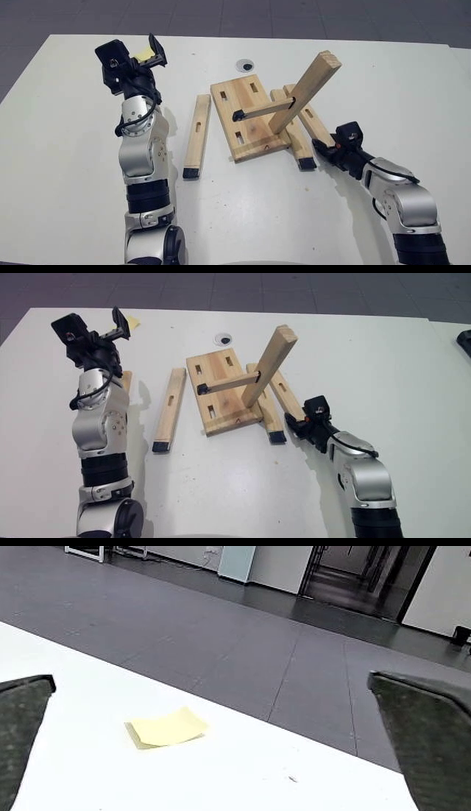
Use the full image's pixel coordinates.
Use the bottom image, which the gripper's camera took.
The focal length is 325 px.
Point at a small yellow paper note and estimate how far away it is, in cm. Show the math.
Location: (167, 727)
Endpoints: (131, 737), (203, 720)
Apparent size = √((203 − 131)² + (737 − 720)²) = 74 px
Real size ≈ 9.2 cm
Depth = focal length × real size / apparent size = 325 × 9.2 / 74 = 40.4 cm
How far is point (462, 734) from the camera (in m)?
0.063
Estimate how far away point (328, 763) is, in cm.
41.9
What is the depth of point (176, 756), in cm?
36.2
